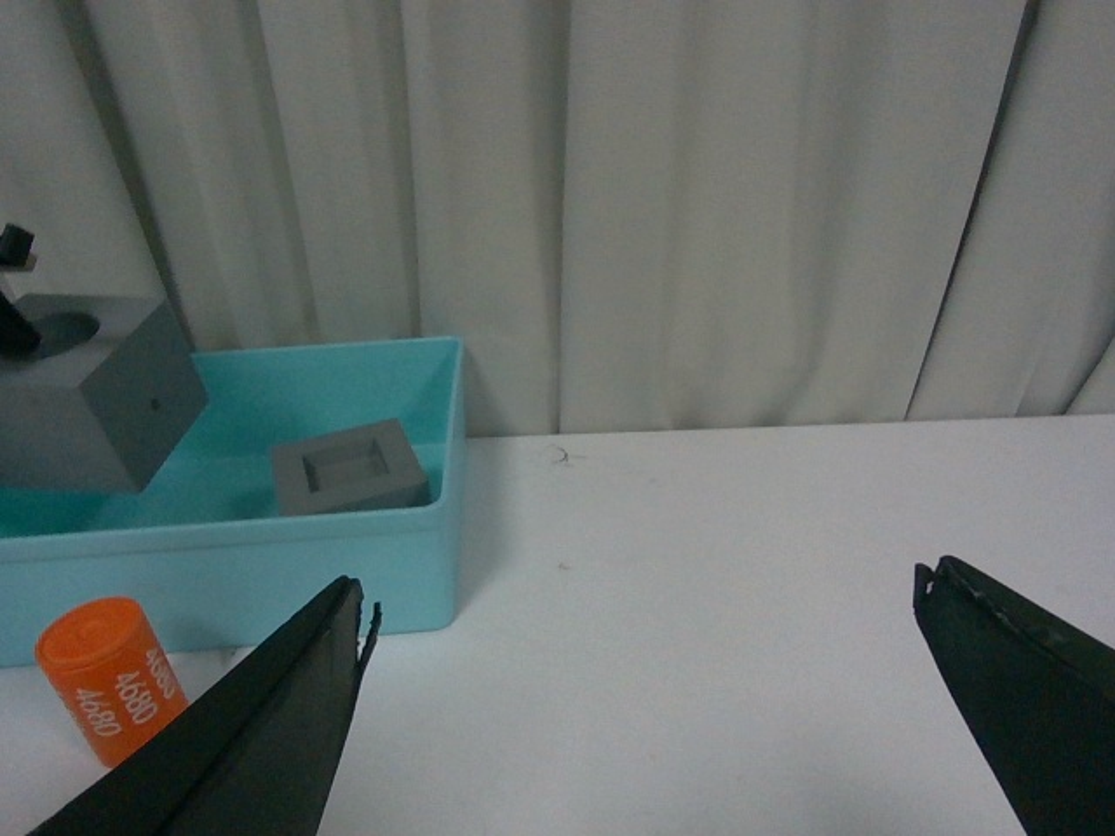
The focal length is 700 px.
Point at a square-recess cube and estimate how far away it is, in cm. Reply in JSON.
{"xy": [361, 469], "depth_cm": 46.3}
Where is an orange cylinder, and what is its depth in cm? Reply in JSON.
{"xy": [101, 657], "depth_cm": 32.2}
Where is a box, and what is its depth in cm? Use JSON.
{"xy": [199, 547], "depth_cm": 37.7}
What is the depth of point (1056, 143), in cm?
48.6
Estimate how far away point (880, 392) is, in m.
0.620
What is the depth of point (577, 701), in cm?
39.0
